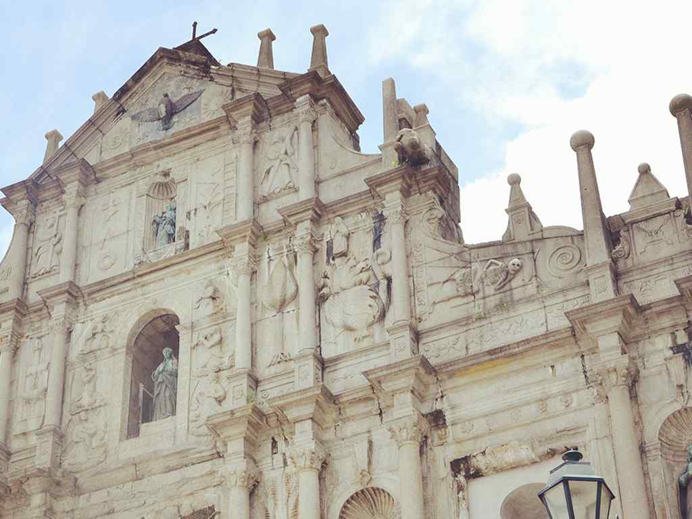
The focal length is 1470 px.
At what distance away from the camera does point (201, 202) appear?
1894 cm

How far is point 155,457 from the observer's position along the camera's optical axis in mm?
16686

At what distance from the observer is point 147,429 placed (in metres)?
17.2

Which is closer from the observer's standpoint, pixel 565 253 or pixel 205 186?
pixel 565 253

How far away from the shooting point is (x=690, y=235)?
15108 millimetres

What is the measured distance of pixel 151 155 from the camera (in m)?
19.9

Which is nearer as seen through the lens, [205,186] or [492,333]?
[492,333]

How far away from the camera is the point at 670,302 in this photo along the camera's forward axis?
14625 mm

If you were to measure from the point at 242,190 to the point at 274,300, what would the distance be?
1.93 metres

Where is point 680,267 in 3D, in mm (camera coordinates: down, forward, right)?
(79, 15024, 3385)

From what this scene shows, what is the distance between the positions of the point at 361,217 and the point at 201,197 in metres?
2.57

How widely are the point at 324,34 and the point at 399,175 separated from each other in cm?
353

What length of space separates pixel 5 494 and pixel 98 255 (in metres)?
3.67

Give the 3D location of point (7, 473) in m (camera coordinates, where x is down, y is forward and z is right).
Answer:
(2.58, 17.52, -4.08)

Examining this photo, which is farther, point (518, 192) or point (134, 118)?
point (134, 118)

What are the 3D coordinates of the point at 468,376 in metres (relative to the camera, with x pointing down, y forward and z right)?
(1.23, 15.38, 1.28)

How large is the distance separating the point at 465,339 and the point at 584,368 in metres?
1.43

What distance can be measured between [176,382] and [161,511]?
76.8 inches

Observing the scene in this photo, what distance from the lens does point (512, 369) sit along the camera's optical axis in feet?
49.9

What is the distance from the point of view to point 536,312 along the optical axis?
15447 millimetres

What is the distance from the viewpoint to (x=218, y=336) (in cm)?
1734
